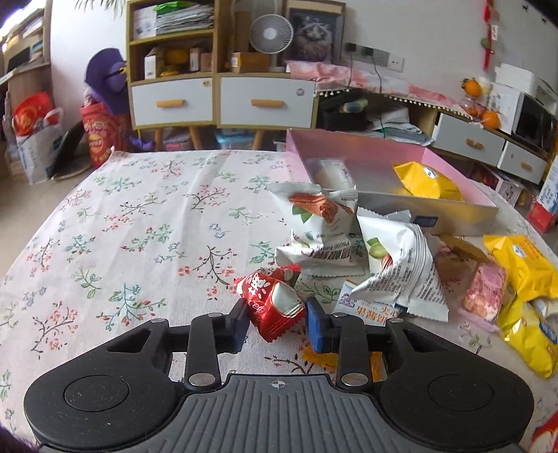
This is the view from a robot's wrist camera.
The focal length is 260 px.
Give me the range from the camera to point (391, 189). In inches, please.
Around 13.0 in
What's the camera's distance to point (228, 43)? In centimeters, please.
Around 84.2 cm
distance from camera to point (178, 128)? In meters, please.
Around 1.019 m
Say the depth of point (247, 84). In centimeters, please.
Around 84.8 cm
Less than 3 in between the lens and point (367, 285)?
No
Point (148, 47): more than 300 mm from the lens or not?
Yes
